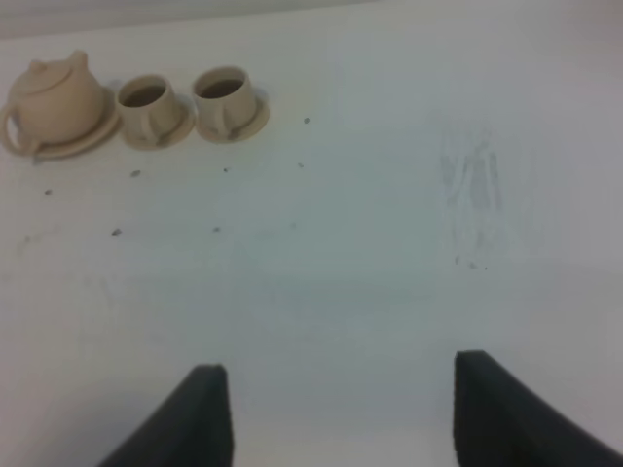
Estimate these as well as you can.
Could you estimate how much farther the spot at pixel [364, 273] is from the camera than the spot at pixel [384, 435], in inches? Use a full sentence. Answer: Measured from the camera, the spot at pixel [364, 273] sits behind the spot at pixel [384, 435] by 3.1 inches.
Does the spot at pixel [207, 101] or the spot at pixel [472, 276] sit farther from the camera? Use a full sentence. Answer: When the spot at pixel [207, 101] and the spot at pixel [472, 276] are compared by camera distance, the farther is the spot at pixel [207, 101].
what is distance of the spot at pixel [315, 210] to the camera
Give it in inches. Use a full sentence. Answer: The spot at pixel [315, 210] is at a depth of 18.4 inches.
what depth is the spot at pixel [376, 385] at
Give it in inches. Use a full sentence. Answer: The camera sees the spot at pixel [376, 385] at a depth of 14.3 inches.
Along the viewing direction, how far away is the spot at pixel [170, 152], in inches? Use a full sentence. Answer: Measured from the camera, the spot at pixel [170, 152] is 21.0 inches away.
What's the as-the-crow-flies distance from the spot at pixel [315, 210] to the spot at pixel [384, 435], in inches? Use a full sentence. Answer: The 3D distance between the spot at pixel [315, 210] and the spot at pixel [384, 435] comes to 7.4 inches.
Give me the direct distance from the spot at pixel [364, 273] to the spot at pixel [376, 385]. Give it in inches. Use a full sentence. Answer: The spot at pixel [364, 273] and the spot at pixel [376, 385] sit about 3.4 inches from each other.
